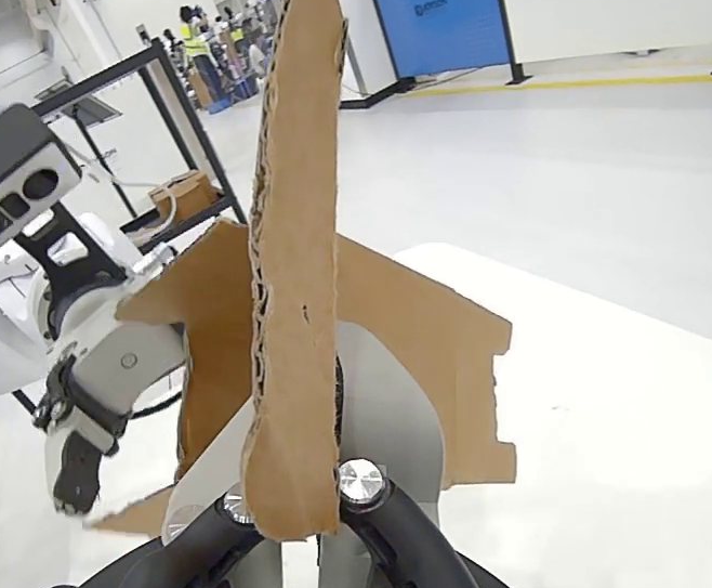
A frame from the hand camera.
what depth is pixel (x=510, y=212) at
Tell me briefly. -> Pixel (x=510, y=212) appears at a camera distance of 233.7 cm.
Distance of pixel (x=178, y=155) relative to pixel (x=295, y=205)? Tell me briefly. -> The vector from pixel (x=295, y=205) to pixel (x=178, y=155) has a length of 149.2 cm.
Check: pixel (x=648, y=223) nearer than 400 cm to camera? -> yes
